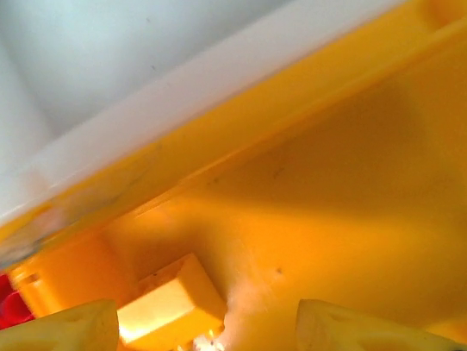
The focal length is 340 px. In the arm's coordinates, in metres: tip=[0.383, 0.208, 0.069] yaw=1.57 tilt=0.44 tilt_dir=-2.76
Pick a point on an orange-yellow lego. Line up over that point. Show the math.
Orange-yellow lego: at (173, 306)
Going straight down, the gripper lands at: (228, 264)
Gap right in the picture ≈ -0.016 m
Gap up in the picture ≈ -0.008 m
Picture right, in the arm's axes = (cos(yaw), sin(yaw)) = (cos(1.57), sin(1.57)) = (0.001, 1.000)
Picture up, in the arm's axes = (-sin(yaw), cos(yaw)) = (-1.000, 0.001)
Move = gap right × picture right + gap up × picture up = -0.016 × (0.001, 1.000) + (-0.008) × (-1.000, 0.001) = (0.008, -0.016) m
Goal = tip + move = (0.383, 0.208) + (0.008, -0.016) = (0.391, 0.192) m
Distance to move = √(0.008² + (-0.016)²) = 0.018 m
Lined up already (within 0.02 m)? 0.018 < 0.02, so yes
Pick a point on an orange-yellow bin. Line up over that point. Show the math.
Orange-yellow bin: at (343, 192)
Going straight down, the gripper lands at: (228, 264)
Gap right in the picture ≈ 0.047 m
Gap up in the picture ≈ 0.031 m
Picture right, in the arm's axes = (cos(yaw), sin(yaw)) = (cos(1.57), sin(1.57)) = (0.001, 1.000)
Picture up, in the arm's axes = (-sin(yaw), cos(yaw)) = (-1.000, 0.001)
Move = gap right × picture right + gap up × picture up = 0.047 × (0.001, 1.000) + 0.031 × (-1.000, 0.001) = (-0.031, 0.047) m
Goal = tip + move = (0.383, 0.208) + (-0.031, 0.047) = (0.352, 0.255) m
Distance to move = √((-0.031)² + 0.047²) = 0.056 m
Lined up already (within 0.02 m)? 0.056 ≥ 0.02, so no
